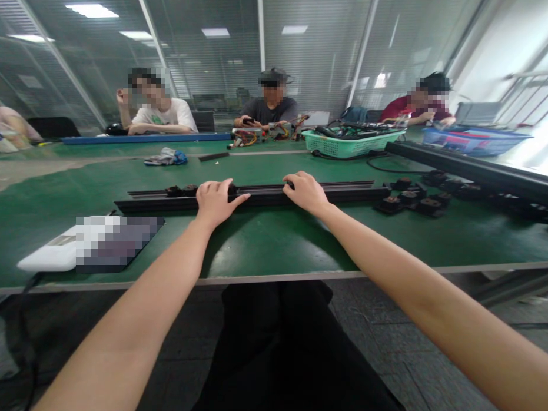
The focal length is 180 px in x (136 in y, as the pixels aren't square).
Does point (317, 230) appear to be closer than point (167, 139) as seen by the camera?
Yes

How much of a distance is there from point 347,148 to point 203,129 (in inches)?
67.88

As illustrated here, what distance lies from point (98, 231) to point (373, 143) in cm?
104.2

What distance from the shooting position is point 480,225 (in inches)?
14.43

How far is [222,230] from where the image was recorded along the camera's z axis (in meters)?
0.357

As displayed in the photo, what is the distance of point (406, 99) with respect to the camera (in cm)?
164.1

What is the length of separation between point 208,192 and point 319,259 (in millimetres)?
271

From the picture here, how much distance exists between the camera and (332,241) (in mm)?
321

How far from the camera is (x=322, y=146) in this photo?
820 millimetres

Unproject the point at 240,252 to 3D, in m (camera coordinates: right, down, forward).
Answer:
(-0.057, 0.106, 0.304)

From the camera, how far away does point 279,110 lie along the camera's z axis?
1.680 m

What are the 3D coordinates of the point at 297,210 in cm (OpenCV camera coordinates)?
(5.1, 1.6, 41.3)

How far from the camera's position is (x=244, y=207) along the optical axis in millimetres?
416

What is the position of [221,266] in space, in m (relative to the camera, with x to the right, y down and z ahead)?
(-0.083, 0.129, 0.280)

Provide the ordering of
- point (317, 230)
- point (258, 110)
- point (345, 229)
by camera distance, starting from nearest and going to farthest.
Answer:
point (345, 229), point (317, 230), point (258, 110)

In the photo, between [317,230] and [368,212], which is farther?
[368,212]

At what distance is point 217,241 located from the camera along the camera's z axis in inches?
12.88

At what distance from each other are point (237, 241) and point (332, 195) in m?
0.264

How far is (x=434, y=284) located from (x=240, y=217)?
0.326m

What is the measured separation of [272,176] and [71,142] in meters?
1.494

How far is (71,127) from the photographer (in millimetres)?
1698

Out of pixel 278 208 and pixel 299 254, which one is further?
pixel 278 208

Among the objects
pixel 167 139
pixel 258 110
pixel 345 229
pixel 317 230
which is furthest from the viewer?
pixel 258 110
